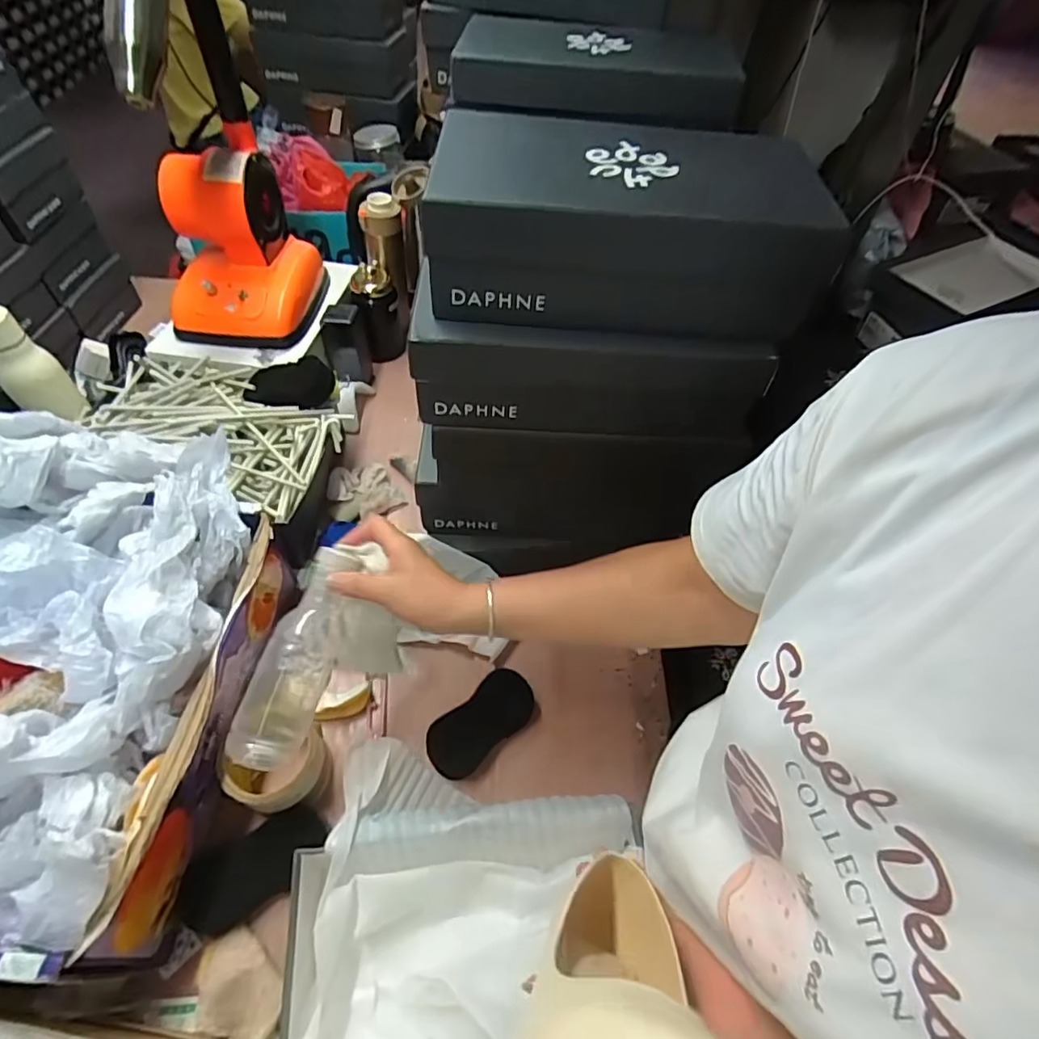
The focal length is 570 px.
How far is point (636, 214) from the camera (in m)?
0.41
